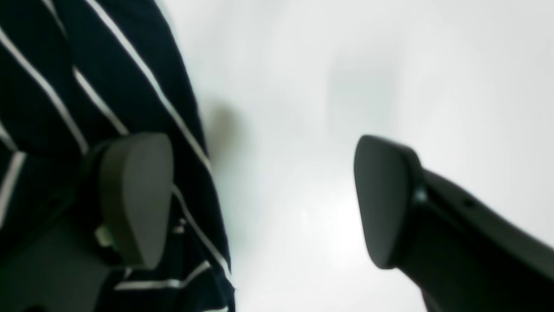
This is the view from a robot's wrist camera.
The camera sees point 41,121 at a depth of 14.3 centimeters.
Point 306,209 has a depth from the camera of 18.1 centimeters.
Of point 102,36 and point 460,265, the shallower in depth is point 460,265.
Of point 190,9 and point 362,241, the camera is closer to point 190,9.
